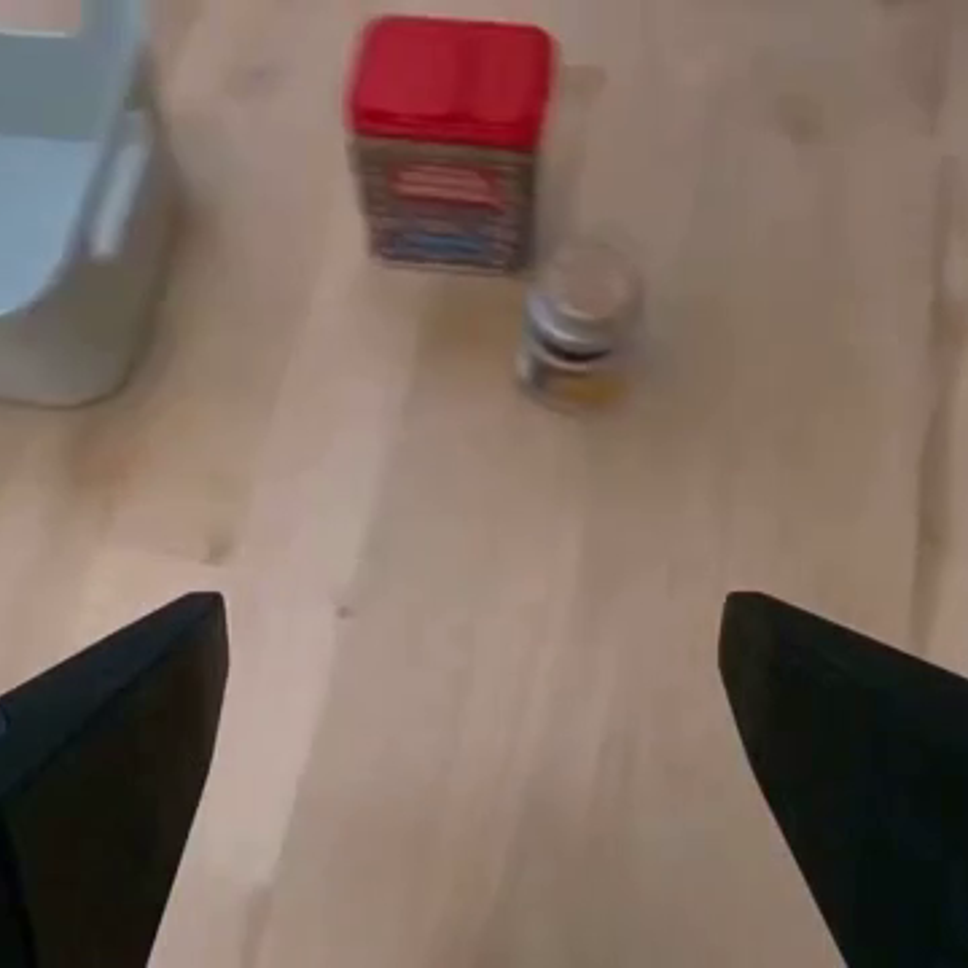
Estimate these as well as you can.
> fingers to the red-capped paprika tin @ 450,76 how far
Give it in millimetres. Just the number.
227
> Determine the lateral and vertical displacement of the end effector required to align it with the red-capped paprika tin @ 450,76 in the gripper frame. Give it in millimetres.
9 right and 86 up
